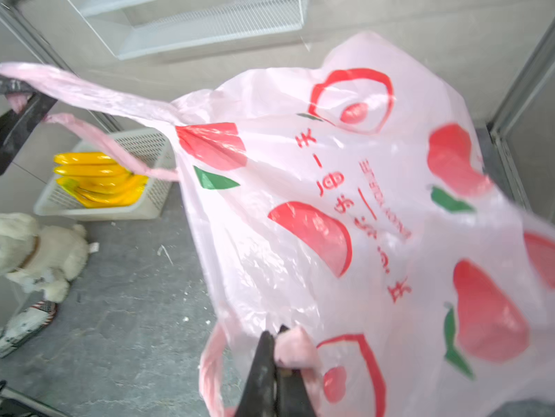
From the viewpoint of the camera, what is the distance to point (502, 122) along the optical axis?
543 millimetres

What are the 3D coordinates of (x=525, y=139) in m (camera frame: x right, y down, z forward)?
(0.530, -0.137, 0.495)

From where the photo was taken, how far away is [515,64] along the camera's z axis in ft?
1.537

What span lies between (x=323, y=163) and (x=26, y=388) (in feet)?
2.443

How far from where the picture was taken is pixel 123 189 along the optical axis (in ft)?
2.152

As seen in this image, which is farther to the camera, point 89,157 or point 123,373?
point 89,157

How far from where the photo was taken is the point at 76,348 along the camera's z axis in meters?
0.508

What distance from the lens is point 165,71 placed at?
0.651 meters

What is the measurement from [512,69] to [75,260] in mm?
1075

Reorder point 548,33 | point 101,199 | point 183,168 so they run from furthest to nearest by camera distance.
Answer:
point 101,199
point 548,33
point 183,168

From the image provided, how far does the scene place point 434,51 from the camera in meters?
0.479

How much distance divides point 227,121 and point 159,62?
60.3 centimetres

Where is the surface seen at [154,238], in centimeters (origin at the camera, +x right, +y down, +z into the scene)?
(-32.1, 7.3, 60.8)

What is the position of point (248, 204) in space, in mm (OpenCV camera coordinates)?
(-21, -2, 162)

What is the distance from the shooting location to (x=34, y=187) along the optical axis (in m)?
0.677

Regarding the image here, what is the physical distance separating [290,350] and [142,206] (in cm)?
58.4

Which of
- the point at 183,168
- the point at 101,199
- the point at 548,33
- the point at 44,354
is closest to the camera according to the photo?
the point at 183,168

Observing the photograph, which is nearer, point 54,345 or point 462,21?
point 462,21

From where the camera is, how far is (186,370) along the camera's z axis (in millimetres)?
438

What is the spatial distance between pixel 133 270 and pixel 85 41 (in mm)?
585

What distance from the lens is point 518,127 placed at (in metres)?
0.516

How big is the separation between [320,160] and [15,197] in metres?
0.878

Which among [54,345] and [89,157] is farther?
[89,157]
